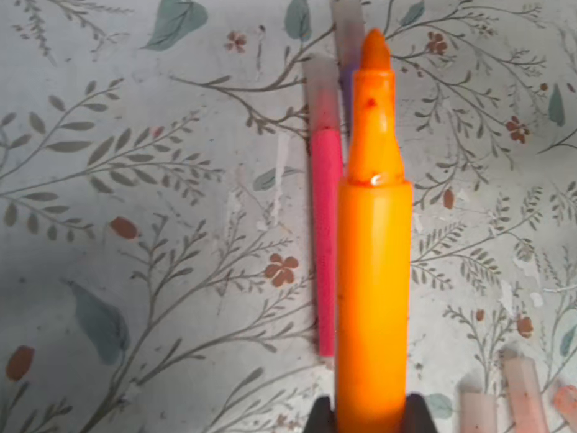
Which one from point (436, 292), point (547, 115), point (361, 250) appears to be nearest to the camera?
point (361, 250)

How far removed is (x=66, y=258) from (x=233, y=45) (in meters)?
0.11

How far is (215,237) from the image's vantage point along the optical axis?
182 mm

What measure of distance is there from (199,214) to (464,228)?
0.14 m

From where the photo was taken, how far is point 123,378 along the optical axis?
6.47 inches

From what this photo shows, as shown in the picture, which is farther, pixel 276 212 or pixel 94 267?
pixel 276 212

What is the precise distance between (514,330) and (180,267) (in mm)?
176

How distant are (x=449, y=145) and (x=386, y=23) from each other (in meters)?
0.08

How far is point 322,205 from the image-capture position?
0.618ft

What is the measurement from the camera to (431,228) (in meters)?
0.21

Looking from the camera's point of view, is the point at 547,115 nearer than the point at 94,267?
No

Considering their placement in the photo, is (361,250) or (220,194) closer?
(361,250)

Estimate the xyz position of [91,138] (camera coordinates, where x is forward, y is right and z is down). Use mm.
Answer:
(176, -73, -29)

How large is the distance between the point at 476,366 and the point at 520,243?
75 mm

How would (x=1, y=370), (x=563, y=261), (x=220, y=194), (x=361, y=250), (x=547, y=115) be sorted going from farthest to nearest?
(x=547, y=115), (x=563, y=261), (x=220, y=194), (x=1, y=370), (x=361, y=250)

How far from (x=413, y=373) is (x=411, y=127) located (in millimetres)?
119

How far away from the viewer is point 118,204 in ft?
0.57

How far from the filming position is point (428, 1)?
0.25m

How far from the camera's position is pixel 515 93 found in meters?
0.26

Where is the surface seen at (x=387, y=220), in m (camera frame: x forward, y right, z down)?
(0.075, 0.018, 0.001)

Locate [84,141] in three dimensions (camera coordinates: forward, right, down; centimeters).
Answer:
(17.5, -7.5, -2.7)

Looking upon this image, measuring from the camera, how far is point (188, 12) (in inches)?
7.75

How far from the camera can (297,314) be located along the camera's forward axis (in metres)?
0.18
